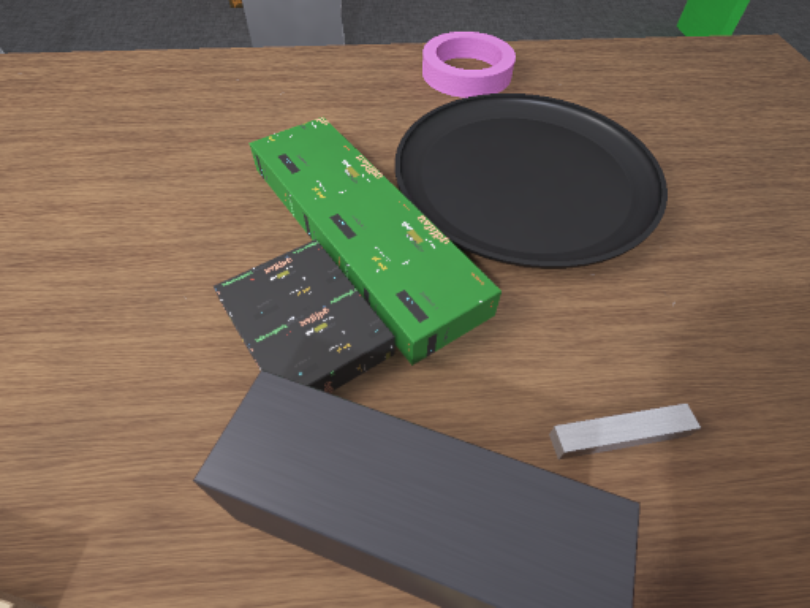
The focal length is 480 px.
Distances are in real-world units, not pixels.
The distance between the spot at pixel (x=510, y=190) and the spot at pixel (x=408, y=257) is 0.144 m.
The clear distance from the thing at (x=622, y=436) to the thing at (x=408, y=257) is 0.089 m.
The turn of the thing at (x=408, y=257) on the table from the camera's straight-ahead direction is 36 degrees.
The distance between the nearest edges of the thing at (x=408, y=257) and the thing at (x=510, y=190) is 0.004 m.
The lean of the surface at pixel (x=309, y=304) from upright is 90 degrees.
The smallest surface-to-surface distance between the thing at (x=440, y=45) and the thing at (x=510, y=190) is 0.024 m.
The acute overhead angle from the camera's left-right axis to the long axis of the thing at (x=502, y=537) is 20 degrees.
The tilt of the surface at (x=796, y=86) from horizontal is 0 degrees.
